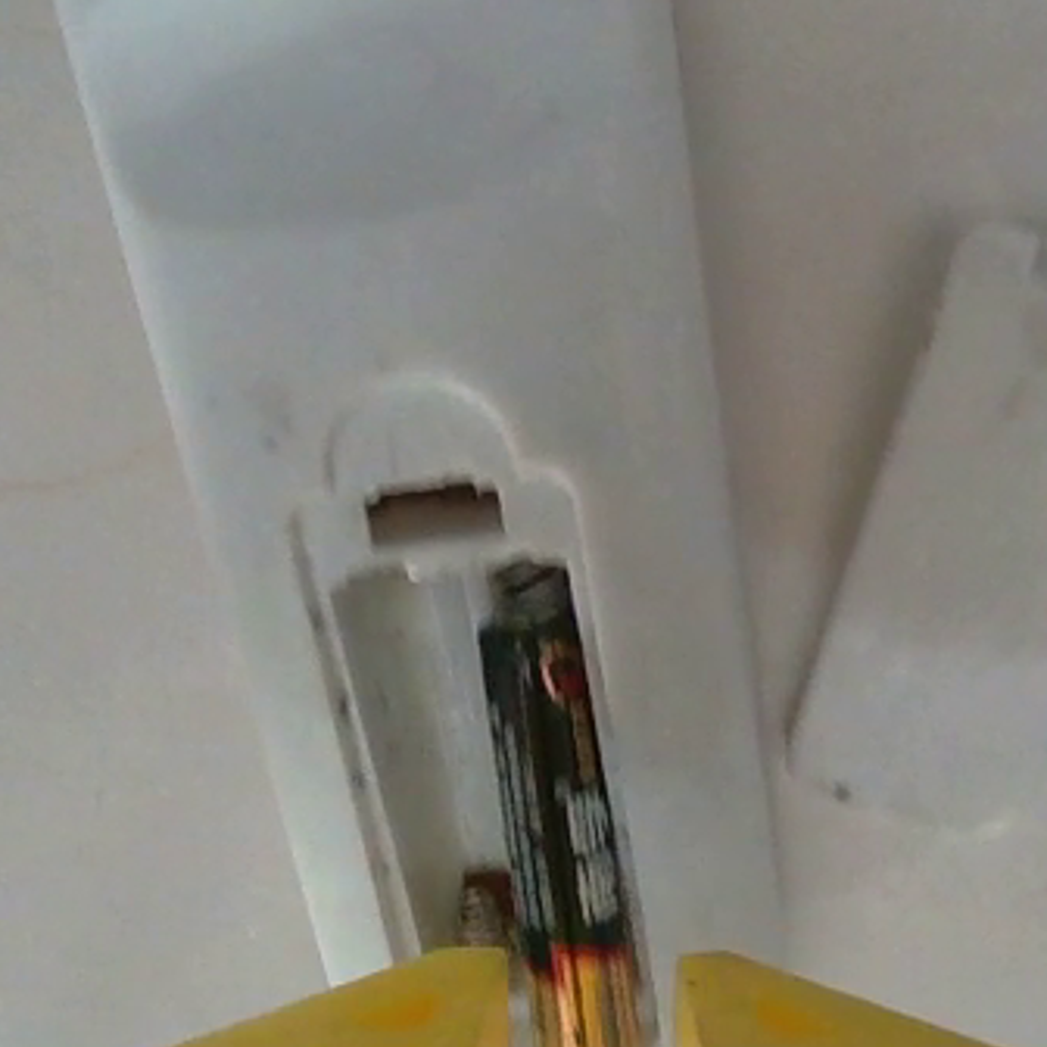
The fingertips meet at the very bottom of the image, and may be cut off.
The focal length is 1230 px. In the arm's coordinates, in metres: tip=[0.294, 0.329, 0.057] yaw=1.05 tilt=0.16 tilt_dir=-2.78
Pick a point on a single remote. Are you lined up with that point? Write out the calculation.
Single remote: pixel (412, 229)
Going straight down, the gripper lands at: (618, 866)
Offset right in the picture ≈ -0.017 m
Offset up in the picture ≈ 0.056 m
Picture right, in the arm's axes = (cos(yaw), sin(yaw)) = (cos(1.05), sin(1.05)) = (0.498, 0.867)
Picture up, in the arm's axes = (-sin(yaw), cos(yaw)) = (-0.867, 0.498)
Move = offset right · picture right + offset up · picture up = -0.017 · (0.498, 0.867) + 0.056 · (-0.867, 0.498) = (-0.057, 0.013) m
Target = tip + move = (0.294, 0.329) + (-0.057, 0.013) = (0.237, 0.342) m
Length of the move = √((-0.057)² + 0.013²) = 0.058 m
Lined up (within 0.02 m)? 0.058 ≥ 0.02, so no
